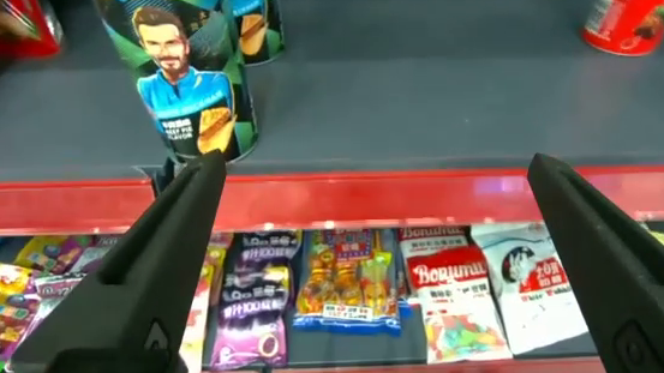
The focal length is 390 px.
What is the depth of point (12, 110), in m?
0.318
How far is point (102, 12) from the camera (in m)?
0.204
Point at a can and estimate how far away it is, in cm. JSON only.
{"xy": [162, 2], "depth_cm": 19.3}
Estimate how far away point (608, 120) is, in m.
0.298
